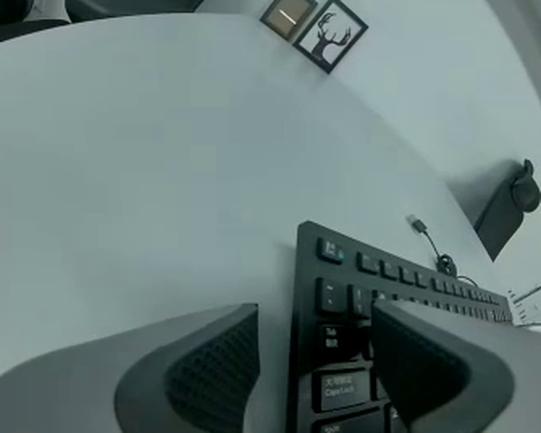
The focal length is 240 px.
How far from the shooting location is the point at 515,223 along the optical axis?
0.832m

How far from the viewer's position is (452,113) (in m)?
0.685

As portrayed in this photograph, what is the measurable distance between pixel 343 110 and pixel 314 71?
0.183m

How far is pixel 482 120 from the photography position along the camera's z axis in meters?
0.666

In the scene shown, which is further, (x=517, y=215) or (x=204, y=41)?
(x=517, y=215)

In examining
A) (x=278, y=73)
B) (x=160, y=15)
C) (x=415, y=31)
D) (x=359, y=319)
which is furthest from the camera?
(x=415, y=31)

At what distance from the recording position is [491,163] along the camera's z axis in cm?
76.6

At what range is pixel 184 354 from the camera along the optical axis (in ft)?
0.204

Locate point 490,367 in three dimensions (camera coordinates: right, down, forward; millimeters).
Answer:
(47, 36, 37)

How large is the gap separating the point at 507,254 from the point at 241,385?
5.907ft

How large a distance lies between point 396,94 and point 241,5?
0.586 metres

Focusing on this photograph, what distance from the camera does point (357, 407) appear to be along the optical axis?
8.7 centimetres

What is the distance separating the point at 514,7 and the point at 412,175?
28.99 inches

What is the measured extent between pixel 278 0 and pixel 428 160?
79.7cm

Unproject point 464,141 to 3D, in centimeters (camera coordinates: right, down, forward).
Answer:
(75.2, -29.0, 73.9)

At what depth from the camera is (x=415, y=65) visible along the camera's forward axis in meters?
0.618

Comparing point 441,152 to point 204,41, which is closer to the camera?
point 204,41

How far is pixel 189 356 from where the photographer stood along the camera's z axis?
6.4 cm

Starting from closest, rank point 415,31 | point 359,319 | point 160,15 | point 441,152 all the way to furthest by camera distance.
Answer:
point 359,319
point 160,15
point 415,31
point 441,152

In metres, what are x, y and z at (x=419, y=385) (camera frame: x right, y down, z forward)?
(0.043, 0.054, 0.059)

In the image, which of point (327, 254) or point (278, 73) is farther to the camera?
point (278, 73)

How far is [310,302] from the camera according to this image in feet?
0.330

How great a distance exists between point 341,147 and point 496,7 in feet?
2.714
